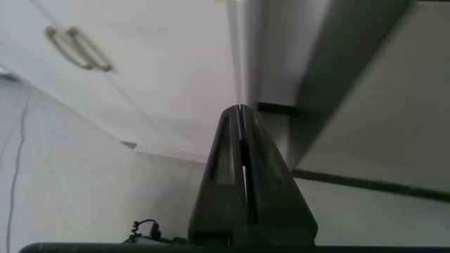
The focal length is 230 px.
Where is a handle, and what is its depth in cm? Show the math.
Pixel: (74, 32)
Edge pixels: (67, 29), (110, 69)
Apparent span = sqrt((110 - 67)**2 + (69 - 29)**2) = 59 px
Physical span ~ 9.5 cm
Depth = focal length * physical span / apparent span = 230 * 9.5 / 59 = 37.0 cm
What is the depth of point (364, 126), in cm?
45.0
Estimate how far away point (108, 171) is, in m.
1.061
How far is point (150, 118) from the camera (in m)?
0.644
